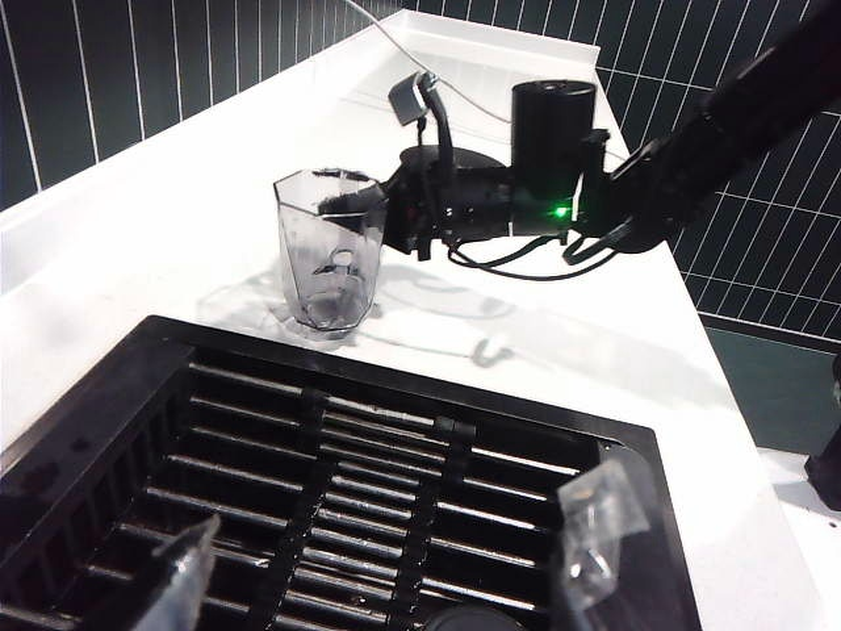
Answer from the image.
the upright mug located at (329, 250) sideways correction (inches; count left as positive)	+3
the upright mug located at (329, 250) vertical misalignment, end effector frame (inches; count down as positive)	+3
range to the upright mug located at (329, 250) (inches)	17
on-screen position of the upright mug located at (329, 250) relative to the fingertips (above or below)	above
